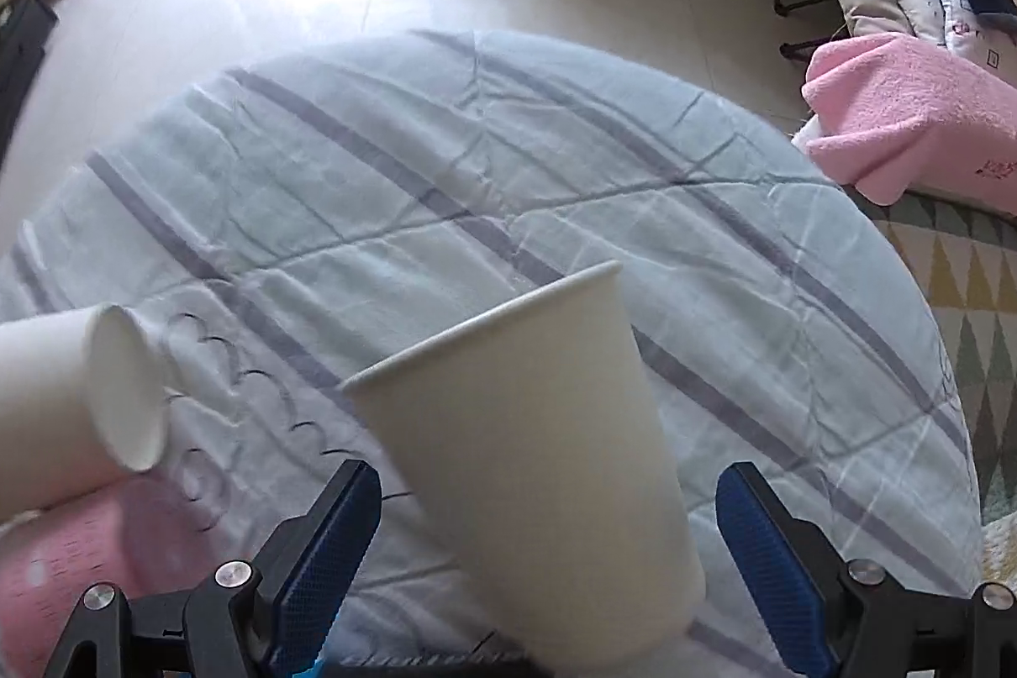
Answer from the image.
> Ignoring the half of the frame that the part of the pink towel at [908, 113] is missing from, which half remains to look at, left or right?
Right.
> If you extend the line from the white paper cup at [520, 424] through the pink cup at [133, 534] beyond the pink cup at [133, 534], does it keep heading left or right horizontally?
Left.
> If the pink cup at [133, 534] were shoved straight toward the white paper cup at [520, 424], which way would it slide in the camera's view, right or left?
Right.
> With y growing downward, would a filter keeping objects whose y is smaller than the y of the pink cup at [133, 534] keep the white paper cup at [520, 424]?
Yes.
